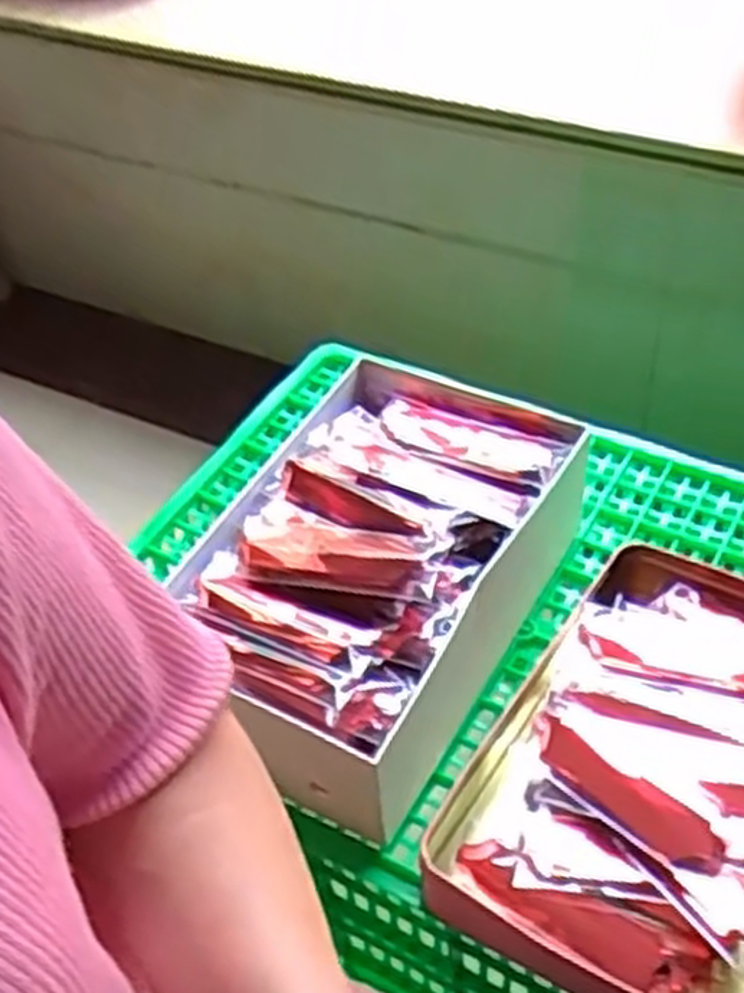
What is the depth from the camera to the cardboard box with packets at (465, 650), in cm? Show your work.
Opposite edges: (527, 406), (286, 799)
Actual size across the line of sight ~ 33.8 cm
Apparent size = sqrt((527 - 286)**2 + (799 - 406)**2) = 461 px
Focal length ~ 1060 px
Distance from the camera = focal length * actual size / apparent size = 1060 * 33.8 / 461 = 77.7 cm
